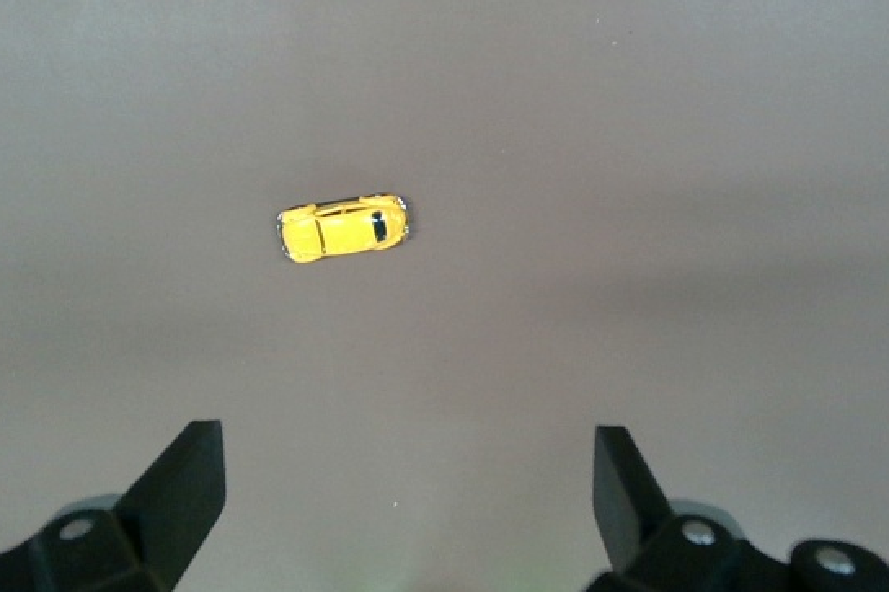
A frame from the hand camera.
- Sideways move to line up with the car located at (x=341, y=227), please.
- Left 0.080 metres
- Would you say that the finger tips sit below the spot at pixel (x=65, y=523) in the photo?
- No
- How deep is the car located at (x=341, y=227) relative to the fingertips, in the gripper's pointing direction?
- About 0.364 metres
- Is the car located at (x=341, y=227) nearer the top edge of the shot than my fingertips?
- Yes
